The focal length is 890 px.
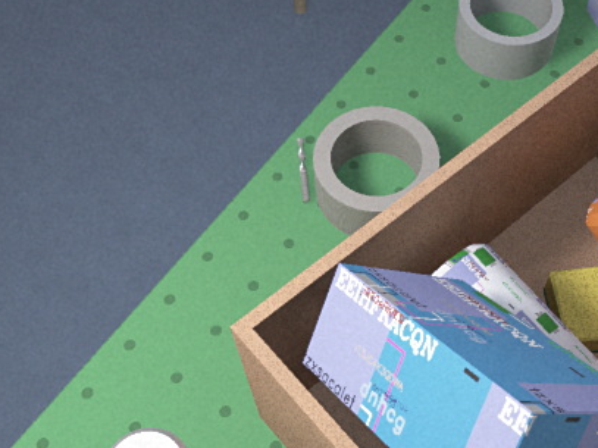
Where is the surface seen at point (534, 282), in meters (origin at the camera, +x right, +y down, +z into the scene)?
(0.193, 0.048, 0.711)

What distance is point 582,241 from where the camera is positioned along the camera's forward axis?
72.7 centimetres

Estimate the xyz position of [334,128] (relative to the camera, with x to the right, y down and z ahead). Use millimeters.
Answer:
(30, -80, 745)

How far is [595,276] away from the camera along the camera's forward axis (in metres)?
0.68

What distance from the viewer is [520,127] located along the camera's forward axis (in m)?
0.59

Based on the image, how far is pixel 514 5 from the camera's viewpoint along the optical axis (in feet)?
2.80

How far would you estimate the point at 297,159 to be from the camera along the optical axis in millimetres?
790

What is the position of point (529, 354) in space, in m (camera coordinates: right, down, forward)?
(0.118, 0.067, 0.444)

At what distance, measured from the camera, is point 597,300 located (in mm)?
665

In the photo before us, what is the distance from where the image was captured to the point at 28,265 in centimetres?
171.5

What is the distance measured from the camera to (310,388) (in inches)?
26.71

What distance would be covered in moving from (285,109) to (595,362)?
1363 millimetres

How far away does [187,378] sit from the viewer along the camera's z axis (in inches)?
27.28
